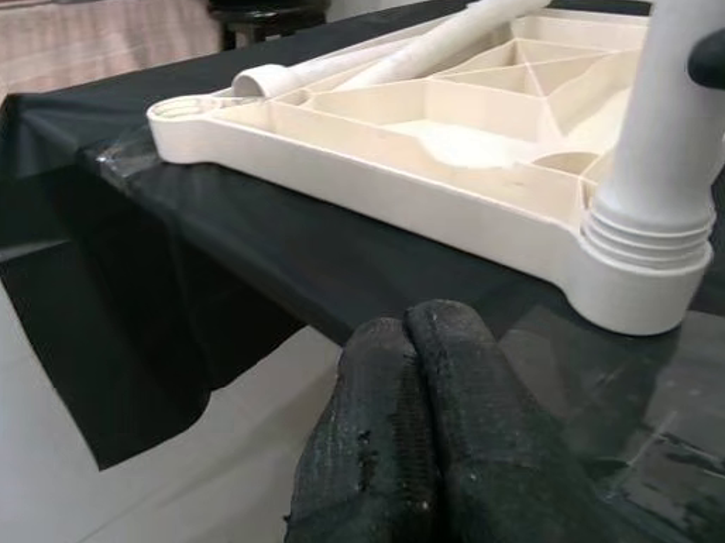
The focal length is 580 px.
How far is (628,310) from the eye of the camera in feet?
0.735

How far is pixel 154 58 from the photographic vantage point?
1.127 m

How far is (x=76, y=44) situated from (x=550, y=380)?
1.101m

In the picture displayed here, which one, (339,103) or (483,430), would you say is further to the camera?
(339,103)

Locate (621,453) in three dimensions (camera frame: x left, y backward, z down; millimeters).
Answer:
(-86, -187, 61)

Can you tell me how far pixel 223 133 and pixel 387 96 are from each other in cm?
11.3

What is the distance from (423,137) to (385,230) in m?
0.097

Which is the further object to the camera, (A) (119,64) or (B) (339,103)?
(A) (119,64)

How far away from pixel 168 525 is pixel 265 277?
27.45 inches

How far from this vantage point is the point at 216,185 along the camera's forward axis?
0.375 m

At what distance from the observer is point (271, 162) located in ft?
1.157

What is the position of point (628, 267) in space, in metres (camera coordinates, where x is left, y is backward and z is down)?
(-0.103, -0.219, -0.002)

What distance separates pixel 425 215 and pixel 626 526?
0.171 meters

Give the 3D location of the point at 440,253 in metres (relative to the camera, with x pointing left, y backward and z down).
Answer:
(-0.040, -0.293, -0.009)

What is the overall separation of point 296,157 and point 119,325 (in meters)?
0.399

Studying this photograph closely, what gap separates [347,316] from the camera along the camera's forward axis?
0.848 ft

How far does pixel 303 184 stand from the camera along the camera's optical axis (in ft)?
1.126

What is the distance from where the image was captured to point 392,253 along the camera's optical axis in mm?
298

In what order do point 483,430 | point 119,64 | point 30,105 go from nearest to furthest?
point 483,430 < point 30,105 < point 119,64

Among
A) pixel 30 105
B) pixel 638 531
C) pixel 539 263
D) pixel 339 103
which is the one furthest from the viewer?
pixel 30 105

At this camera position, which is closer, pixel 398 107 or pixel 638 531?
pixel 638 531

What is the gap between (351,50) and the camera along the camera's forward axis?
45.4 cm

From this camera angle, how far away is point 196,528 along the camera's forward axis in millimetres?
835
